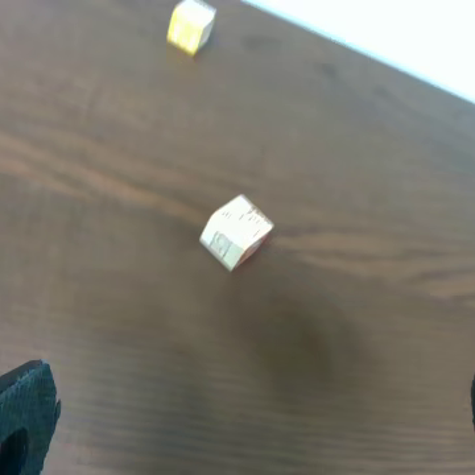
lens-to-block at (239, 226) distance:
26.5 cm
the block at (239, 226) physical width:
4.1 cm
